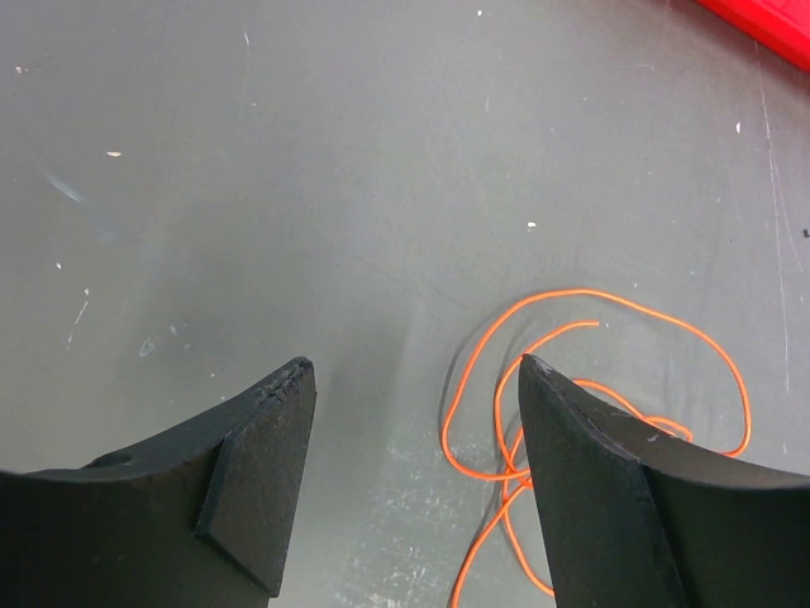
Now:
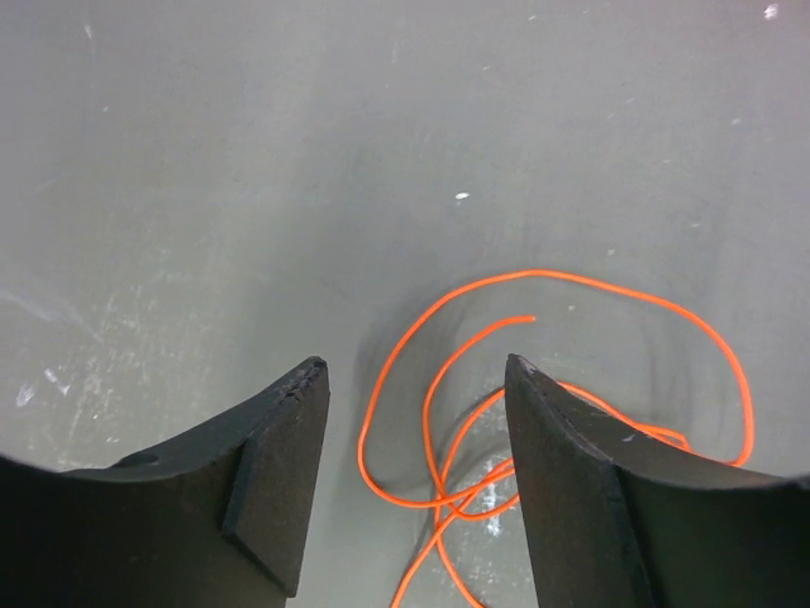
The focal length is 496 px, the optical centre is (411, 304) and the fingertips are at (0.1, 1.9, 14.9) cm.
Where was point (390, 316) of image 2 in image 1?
[473, 314]
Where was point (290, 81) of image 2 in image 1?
[407, 111]
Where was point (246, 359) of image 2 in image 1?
[354, 338]
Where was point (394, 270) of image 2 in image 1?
[479, 277]
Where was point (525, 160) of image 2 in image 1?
[578, 204]
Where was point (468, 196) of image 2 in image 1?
[536, 226]
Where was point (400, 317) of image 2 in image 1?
[481, 316]
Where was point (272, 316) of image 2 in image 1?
[380, 303]
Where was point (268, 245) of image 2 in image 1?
[380, 242]
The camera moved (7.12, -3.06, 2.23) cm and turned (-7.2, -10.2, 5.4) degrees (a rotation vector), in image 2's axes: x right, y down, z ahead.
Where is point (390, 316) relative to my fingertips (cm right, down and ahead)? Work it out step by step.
Same point in image 1: (473, 314)
Lens distortion: small
With the camera's turn undone = (473, 314) rotated by (7.2, 10.2, -5.4) degrees = (564, 240)
Parallax in x = 564 - 390 = 174 px
Pixels from centre = 564 - 411 = 153 px
Depth = (focal length × move right - pixels from centre × move ahead) / parallax = (496 × 7.12 - 153 × 2.23) / 174 = (3531.52 - 341.19) / 174 = 3190.33 / 174 = 18.3 cm
Right of the camera = (x - centre x) × depth / focal length = (390 - 411) × 18.3 / 496 = -0.8 cm
Down from the camera = (y - centre y) × depth / focal length = (316 - 304) × 18.3 / 496 = 0.4 cm
Offset = (right, down, depth) - fingertips = (-0.8, 0.4, 18.3) - (0.1, 1.9, 14.9) = (-0.9, -1.5, 3.4) cm
Between the fingers? no
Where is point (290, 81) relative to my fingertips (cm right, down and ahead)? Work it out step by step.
Same point in image 1: (407, 111)
Lens distortion: small
With the camera's turn undone = (407, 111) rotated by (7.2, 10.2, -5.4) degrees = (476, 29)
Parallax in x = 476 - 290 = 186 px
Pixels from centre = 476 - 411 = 65 px
Depth = (focal length × move right - pixels from centre × move ahead) / parallax = (496 × 7.12 - 65 × 2.23) / 186 = (3531.52 - 144.95) / 186 = 3386.57 / 186 = 18.2 cm
Right of the camera = (x - centre x) × depth / focal length = (290 - 411) × 18.2 / 496 = -4.4 cm
Down from the camera = (y - centre y) × depth / focal length = (81 - 304) × 18.2 / 496 = -8.2 cm
Offset = (right, down, depth) - fingertips = (-4.4, -8.2, 18.2) - (0.1, 1.9, 14.9) = (-4.5, -10.1, 3.3) cm
Between the fingers? no
